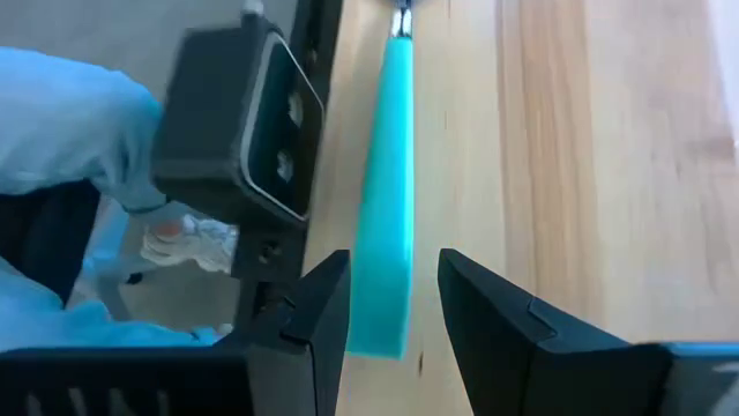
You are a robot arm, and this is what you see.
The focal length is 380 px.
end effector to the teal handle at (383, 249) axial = 0.6 cm.
